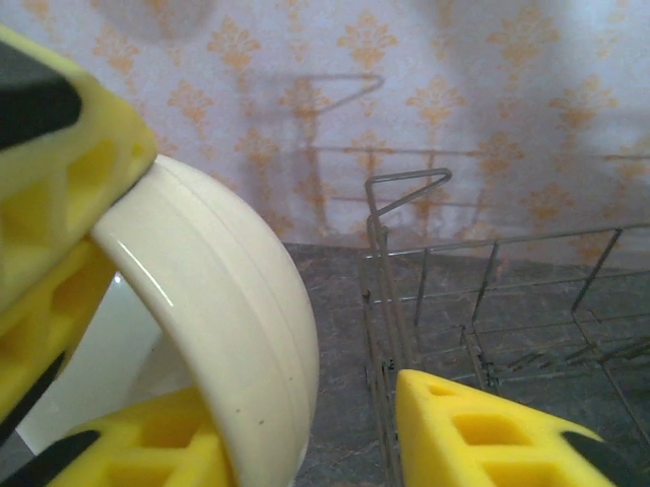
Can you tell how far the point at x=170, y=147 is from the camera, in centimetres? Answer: 52.5
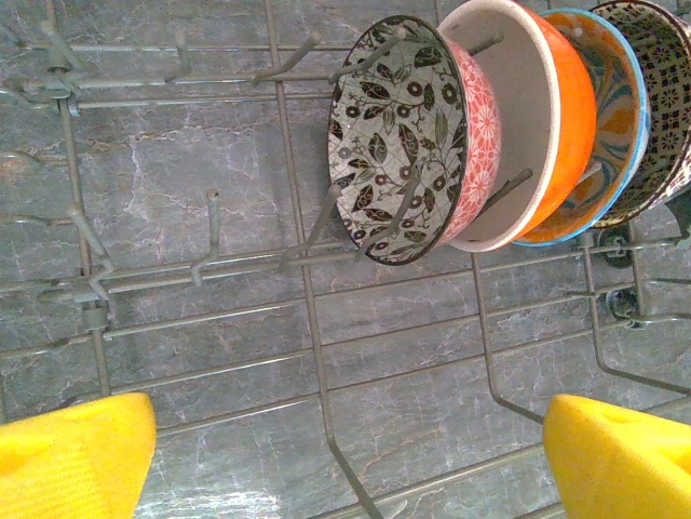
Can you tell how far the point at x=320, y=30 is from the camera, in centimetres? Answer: 28.3
